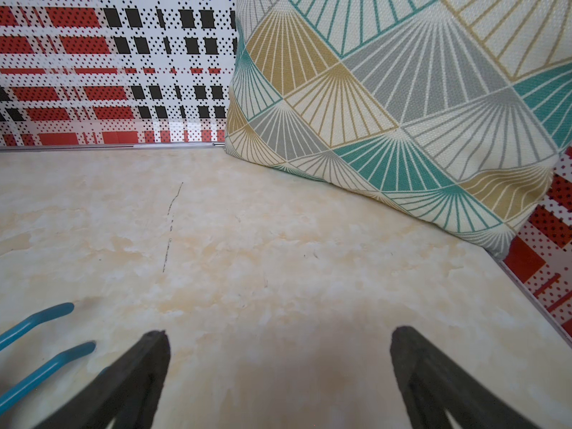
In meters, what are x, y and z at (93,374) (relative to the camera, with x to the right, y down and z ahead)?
(-0.141, 0.109, 0.172)

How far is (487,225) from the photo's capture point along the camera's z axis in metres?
0.261

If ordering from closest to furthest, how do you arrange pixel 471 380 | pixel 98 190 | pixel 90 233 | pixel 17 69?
pixel 471 380 < pixel 90 233 < pixel 98 190 < pixel 17 69

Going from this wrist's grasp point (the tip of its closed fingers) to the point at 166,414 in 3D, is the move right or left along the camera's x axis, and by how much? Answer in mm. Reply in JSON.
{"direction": "left", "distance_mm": 76}

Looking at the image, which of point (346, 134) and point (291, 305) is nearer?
point (291, 305)

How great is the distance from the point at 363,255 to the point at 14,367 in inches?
12.05

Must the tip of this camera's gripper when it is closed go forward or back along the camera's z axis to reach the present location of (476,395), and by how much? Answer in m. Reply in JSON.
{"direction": "back", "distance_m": 0.030}

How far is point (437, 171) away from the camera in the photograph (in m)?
0.233

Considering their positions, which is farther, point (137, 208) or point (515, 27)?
point (137, 208)

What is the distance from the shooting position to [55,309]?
0.624 ft

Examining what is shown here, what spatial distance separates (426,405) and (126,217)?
0.325 metres

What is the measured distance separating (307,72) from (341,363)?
243mm

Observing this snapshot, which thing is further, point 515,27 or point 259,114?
point 259,114

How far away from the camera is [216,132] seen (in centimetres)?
48.3

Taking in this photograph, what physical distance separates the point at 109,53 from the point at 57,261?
32.9 cm

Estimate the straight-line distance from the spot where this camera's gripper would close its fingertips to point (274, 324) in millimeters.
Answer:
116

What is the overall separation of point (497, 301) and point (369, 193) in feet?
0.507

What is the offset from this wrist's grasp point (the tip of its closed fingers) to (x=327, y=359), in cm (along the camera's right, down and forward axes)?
(3.4, 5.5, 9.3)

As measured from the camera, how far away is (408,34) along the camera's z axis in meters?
0.182

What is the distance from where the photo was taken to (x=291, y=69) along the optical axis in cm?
24.3

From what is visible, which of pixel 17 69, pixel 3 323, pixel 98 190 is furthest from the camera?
pixel 17 69

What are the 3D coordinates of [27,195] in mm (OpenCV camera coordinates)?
(-349, -24, 310)

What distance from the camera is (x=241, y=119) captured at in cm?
34.0

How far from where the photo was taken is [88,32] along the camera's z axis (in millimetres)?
359

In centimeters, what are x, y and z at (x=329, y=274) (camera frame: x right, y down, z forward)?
(4.3, 5.6, 24.5)

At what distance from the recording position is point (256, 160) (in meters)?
0.366

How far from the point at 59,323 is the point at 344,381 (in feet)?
0.769
